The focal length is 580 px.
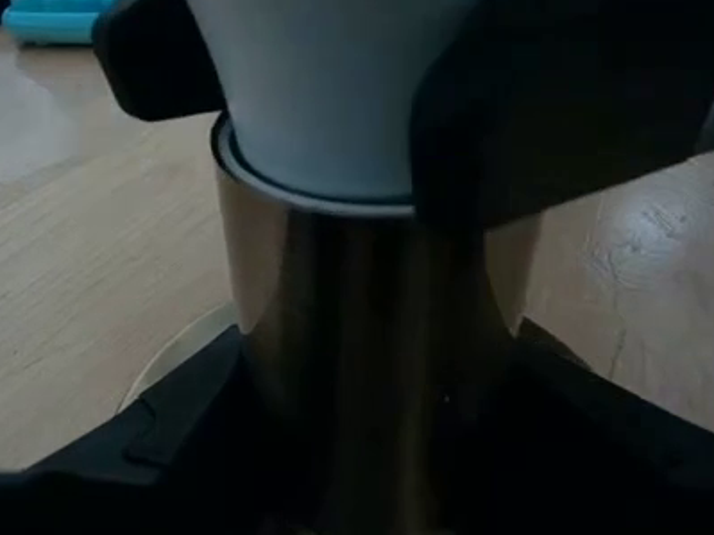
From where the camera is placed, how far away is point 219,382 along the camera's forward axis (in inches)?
3.14

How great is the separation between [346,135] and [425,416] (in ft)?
0.130

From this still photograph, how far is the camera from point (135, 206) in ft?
0.554

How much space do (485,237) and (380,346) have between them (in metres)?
0.018

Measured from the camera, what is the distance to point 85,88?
0.787 feet

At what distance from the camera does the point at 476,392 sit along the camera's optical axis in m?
0.079

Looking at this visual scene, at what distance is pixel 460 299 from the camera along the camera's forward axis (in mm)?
67

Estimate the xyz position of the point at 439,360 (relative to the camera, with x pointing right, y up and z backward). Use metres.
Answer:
(0.010, -0.011, -0.072)

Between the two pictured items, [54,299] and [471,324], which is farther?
[54,299]

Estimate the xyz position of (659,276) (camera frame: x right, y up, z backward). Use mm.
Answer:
(74, -2, -148)

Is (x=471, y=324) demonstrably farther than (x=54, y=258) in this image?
No

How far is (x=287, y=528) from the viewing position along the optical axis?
0.314ft

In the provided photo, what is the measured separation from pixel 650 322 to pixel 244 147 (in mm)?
109

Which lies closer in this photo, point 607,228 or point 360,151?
point 360,151

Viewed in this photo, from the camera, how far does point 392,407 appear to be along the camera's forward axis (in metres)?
0.075

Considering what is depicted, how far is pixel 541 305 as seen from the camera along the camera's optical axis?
0.140 metres
